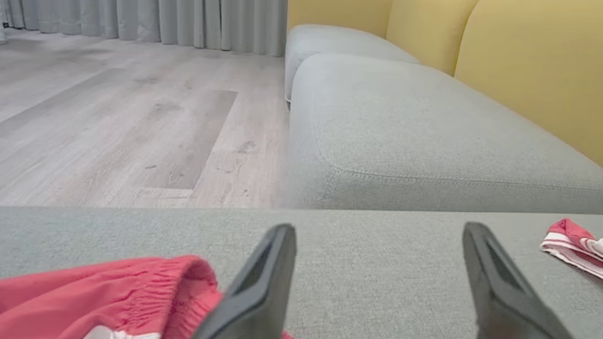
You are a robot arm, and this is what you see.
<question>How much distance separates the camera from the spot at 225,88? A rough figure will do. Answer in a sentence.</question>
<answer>Seen from the camera, the spot at 225,88 lies at a depth of 234 centimeters.</answer>
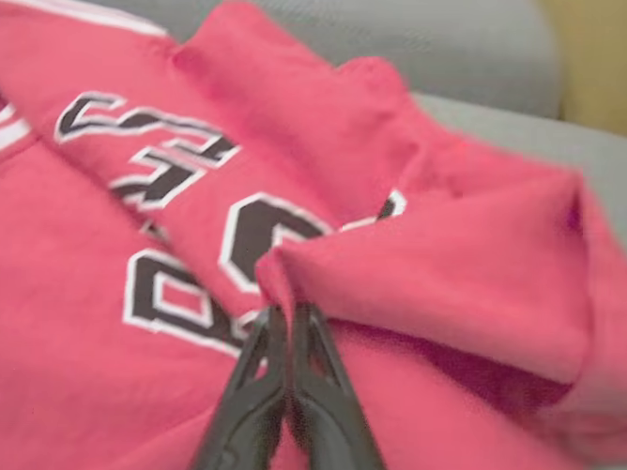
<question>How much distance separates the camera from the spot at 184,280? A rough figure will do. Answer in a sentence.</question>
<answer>Seen from the camera, the spot at 184,280 lies at a depth of 14 centimeters.</answer>
